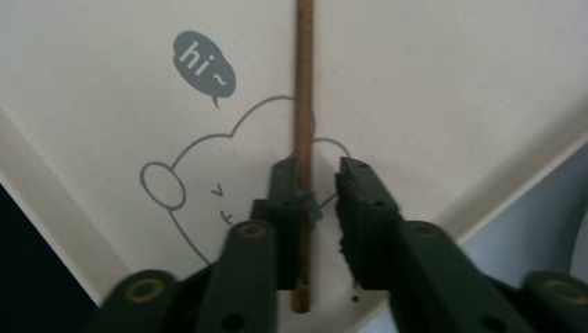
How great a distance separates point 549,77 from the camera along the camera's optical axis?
0.119 meters

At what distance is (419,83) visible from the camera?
0.120m

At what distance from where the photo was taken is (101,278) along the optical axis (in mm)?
114

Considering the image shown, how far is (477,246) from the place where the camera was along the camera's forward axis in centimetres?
12.1

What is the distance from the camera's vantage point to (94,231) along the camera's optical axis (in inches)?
4.74

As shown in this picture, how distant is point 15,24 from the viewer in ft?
0.407

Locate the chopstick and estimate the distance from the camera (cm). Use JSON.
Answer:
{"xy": [303, 89], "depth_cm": 11.8}

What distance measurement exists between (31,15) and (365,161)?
0.150 meters

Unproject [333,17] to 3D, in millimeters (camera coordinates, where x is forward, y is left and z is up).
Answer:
(121, -16, 60)

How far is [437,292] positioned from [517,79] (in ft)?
0.355

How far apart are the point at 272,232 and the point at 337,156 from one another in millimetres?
59

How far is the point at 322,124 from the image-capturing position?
0.120 meters

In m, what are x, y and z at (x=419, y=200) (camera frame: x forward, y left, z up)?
(0.119, -0.050, -0.013)

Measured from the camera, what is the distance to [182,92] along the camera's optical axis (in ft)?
0.398

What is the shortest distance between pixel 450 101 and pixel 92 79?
146mm
